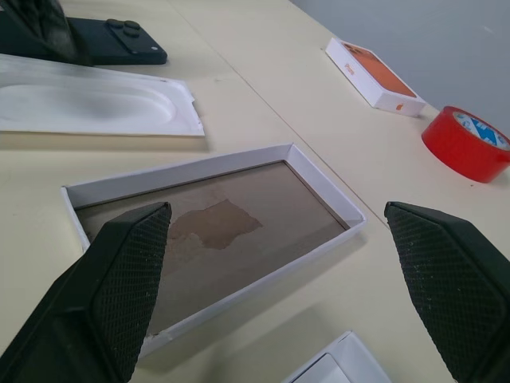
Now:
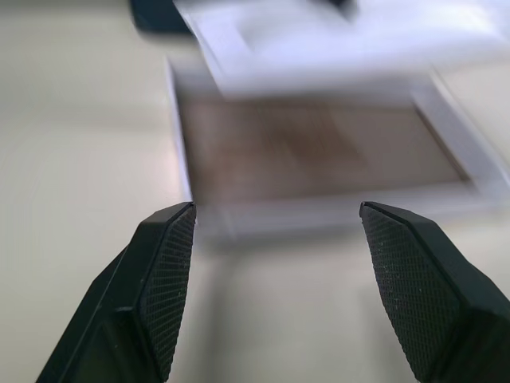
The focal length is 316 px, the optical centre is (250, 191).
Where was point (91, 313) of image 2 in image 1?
on the gripper
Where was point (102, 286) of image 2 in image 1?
on the gripper
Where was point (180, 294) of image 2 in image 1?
on the gripper
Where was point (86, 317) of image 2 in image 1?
on the gripper
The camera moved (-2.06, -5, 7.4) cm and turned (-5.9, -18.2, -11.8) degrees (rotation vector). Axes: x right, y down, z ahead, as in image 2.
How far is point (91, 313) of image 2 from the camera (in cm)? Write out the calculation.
In image 1: it moves with the camera, so can't triangulate
Estimated depth ≈ 5.8 cm
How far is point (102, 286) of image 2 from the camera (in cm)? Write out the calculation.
In image 1: it moves with the camera, so can't triangulate
Estimated depth ≈ 6.1 cm
